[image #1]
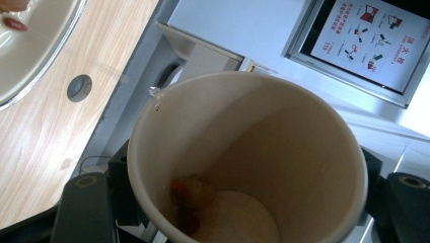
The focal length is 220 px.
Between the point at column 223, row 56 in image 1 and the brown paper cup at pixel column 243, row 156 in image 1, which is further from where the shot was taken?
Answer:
The point at column 223, row 56 in image 1
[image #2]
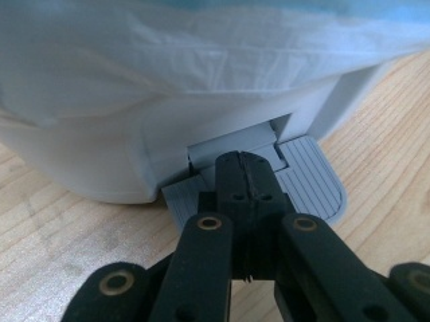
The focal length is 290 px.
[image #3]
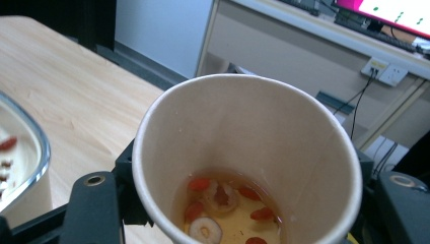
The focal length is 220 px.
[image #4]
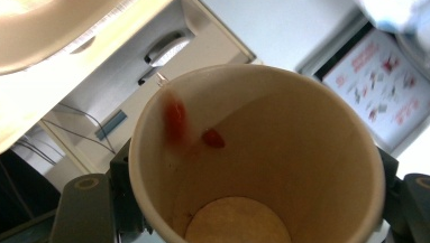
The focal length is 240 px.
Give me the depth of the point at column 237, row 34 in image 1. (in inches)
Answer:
Approximately 57.8 inches
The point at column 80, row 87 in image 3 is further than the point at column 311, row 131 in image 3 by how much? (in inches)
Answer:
Approximately 11.9 inches
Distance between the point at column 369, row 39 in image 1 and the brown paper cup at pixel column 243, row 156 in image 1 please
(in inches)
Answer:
Approximately 64.0 inches
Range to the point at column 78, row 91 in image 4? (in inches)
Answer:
Approximately 63.0 inches
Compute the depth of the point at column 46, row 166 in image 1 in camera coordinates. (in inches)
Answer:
Approximately 14.5 inches
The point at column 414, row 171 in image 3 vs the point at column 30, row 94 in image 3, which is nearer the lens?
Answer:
The point at column 30, row 94 in image 3
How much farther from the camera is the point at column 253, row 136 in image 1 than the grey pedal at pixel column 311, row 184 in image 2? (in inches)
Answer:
0.9 inches
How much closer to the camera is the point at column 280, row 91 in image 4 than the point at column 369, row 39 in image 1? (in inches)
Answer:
49.3 inches
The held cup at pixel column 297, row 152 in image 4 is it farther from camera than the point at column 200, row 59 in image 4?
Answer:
No
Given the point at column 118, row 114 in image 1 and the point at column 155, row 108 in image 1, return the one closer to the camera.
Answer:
The point at column 155, row 108 in image 1
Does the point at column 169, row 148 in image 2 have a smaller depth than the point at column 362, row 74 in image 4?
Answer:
Yes
